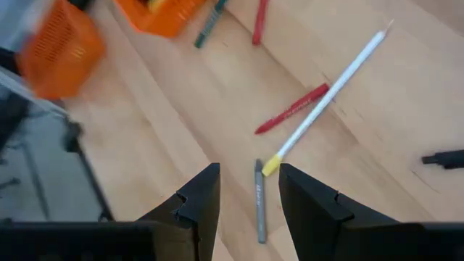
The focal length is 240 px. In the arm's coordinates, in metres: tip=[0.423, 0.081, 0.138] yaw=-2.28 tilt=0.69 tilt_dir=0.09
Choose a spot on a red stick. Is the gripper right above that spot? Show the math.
Red stick: at (292, 109)
Going straight down, the gripper lands at: (314, 163)
Gap right in the picture ~ -0.018 m
Gap up in the picture ~ 0.057 m
Picture right, in the arm's axes = (cos(yaw), sin(yaw)) = (cos(-2.28), sin(-2.28)) = (-0.651, -0.759)
Picture up, in the arm's axes = (-sin(yaw), cos(yaw)) = (0.759, -0.651)
Move = gap right * picture right + gap up * picture up = -0.018 * (-0.651, -0.759) + 0.057 * (0.759, -0.651) = (0.055, -0.023) m
Target = tip + move = (0.423, 0.081) + (0.055, -0.023) = (0.478, 0.058) m
Length of the move = sqrt(0.055**2 + (-0.023)**2) = 0.060 m
Lined up (within 0.02 m)? 0.060 >= 0.02, so no
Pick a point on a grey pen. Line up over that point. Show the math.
Grey pen: at (259, 203)
Going straight down, the gripper lands at: (314, 163)
Gap right in the picture ~ -0.057 m
Gap up in the picture ~ -0.042 m
Picture right, in the arm's axes = (cos(yaw), sin(yaw)) = (cos(-2.28), sin(-2.28)) = (-0.651, -0.759)
Picture up, in the arm's axes = (-sin(yaw), cos(yaw)) = (0.759, -0.651)
Move = gap right * picture right + gap up * picture up = -0.057 * (-0.651, -0.759) + (-0.042) * (0.759, -0.651) = (0.005, 0.071) m
Target = tip + move = (0.423, 0.081) + (0.005, 0.071) = (0.428, 0.152) m
Length of the move = sqrt(0.005**2 + 0.071**2) = 0.071 m
Lined up before the move (within 0.02 m)? 0.071 >= 0.02, so no
